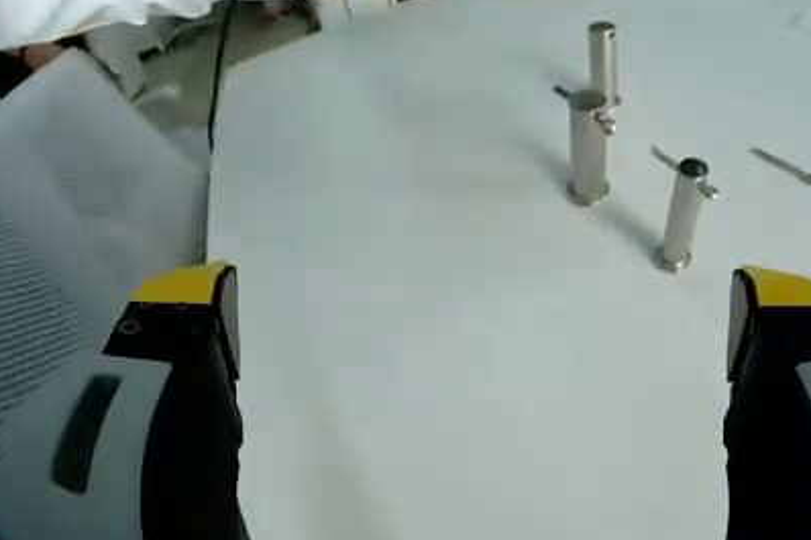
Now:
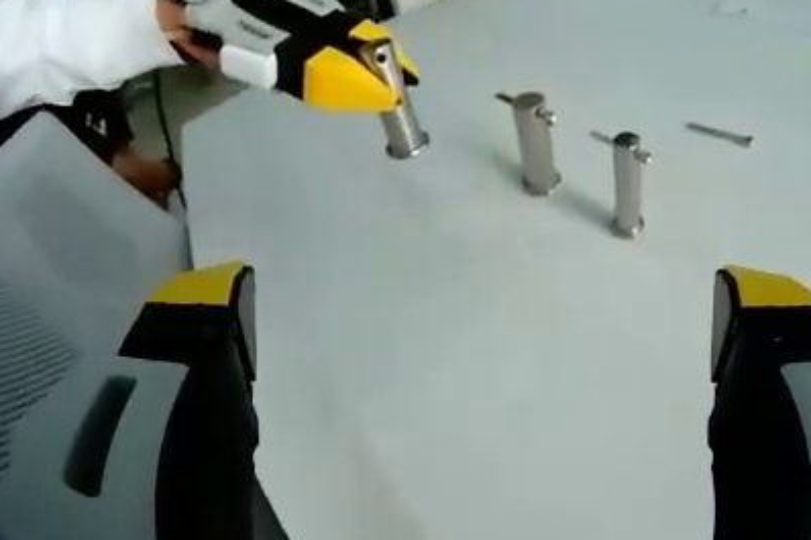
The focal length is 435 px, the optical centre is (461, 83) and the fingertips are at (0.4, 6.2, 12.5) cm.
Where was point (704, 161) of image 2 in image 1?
[767, 193]
